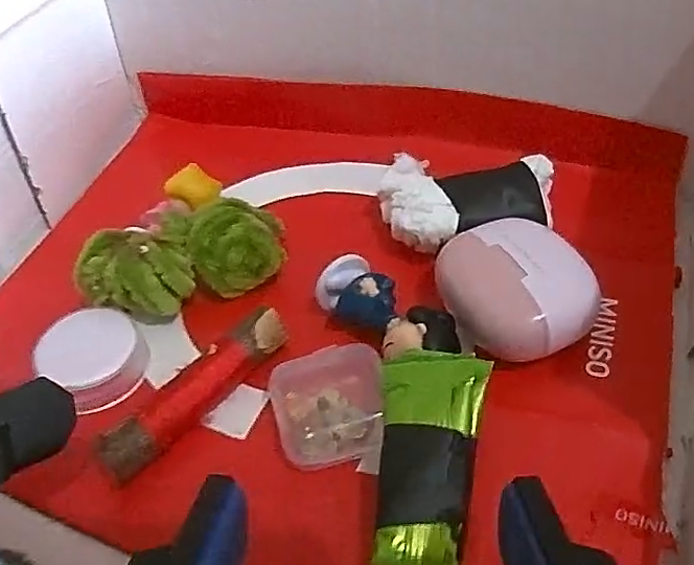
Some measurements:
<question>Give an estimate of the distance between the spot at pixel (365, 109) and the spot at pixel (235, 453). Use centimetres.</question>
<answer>The spot at pixel (365, 109) and the spot at pixel (235, 453) sit about 16 centimeters from each other.</answer>
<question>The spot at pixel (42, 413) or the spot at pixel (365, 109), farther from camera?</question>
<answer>In terms of distance to the camera, between the spot at pixel (42, 413) and the spot at pixel (365, 109) the larger belongs to the spot at pixel (365, 109).</answer>
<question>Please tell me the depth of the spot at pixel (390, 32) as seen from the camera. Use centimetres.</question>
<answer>From the lens, the spot at pixel (390, 32) is about 25 centimeters away.</answer>
